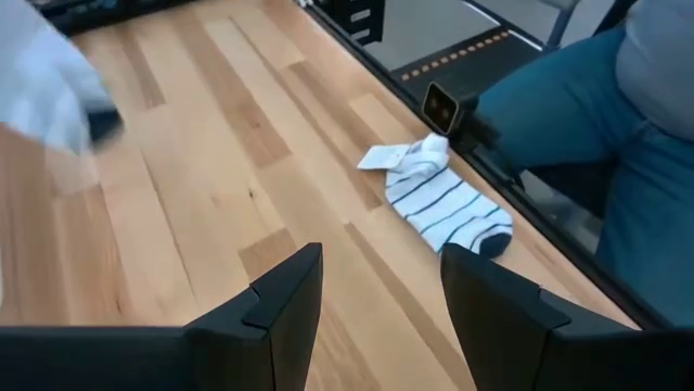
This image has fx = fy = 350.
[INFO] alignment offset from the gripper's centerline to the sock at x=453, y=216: right by 3.0 inches; down by 2.3 inches
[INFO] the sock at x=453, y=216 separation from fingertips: 7.9 inches
